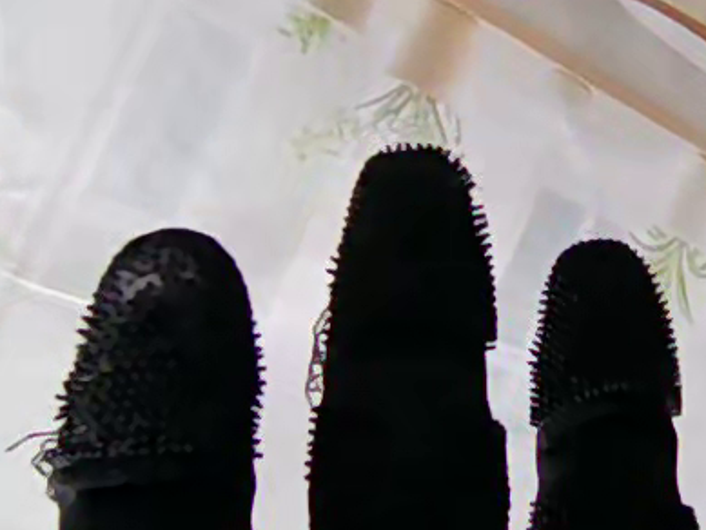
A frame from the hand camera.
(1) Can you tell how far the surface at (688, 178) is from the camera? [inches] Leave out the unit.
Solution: 24.1
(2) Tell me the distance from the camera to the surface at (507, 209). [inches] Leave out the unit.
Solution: 22.3
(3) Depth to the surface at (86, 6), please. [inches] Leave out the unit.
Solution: 18.7
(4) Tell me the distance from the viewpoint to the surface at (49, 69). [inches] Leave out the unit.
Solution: 18.7
